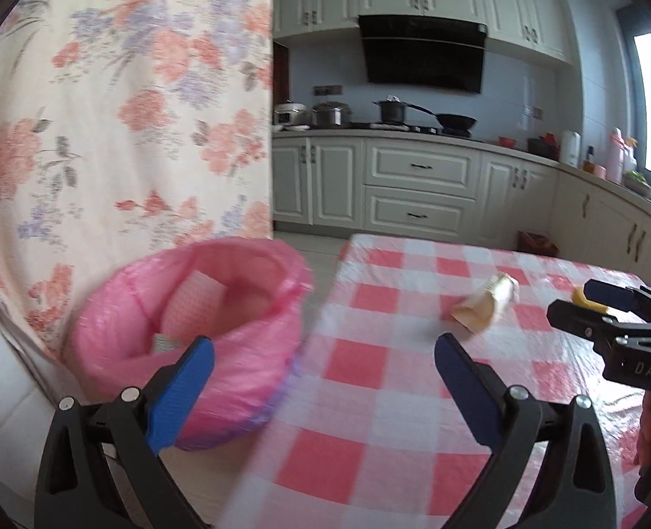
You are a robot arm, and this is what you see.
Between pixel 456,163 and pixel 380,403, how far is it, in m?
1.607 m
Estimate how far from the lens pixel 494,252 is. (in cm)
44.3 cm
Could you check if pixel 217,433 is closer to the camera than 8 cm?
No
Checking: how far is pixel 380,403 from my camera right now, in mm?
209 mm
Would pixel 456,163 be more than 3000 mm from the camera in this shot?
No
